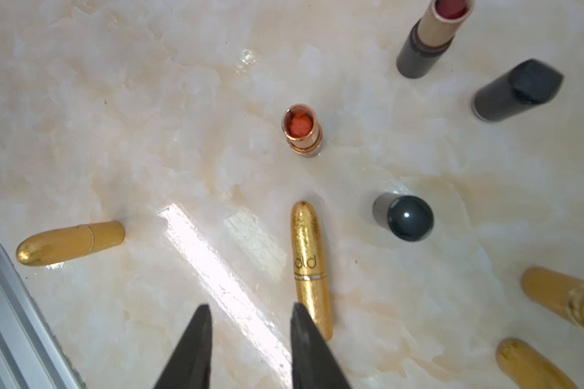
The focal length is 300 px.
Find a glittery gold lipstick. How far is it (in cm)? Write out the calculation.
Pixel: (52, 246)
Opposite edges: (16, 255), (124, 231)
Apparent size = sqrt((124 - 16)^2 + (255 - 231)^2) = 111 px
True size: about 6.9 cm
Depth = focal length * true size / apparent size = 300 * 6.9 / 111 = 18.6 cm
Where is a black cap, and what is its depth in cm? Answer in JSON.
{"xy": [409, 213], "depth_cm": 13.5}
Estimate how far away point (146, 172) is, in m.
0.228
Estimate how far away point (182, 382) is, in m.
0.067
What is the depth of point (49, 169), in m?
0.253
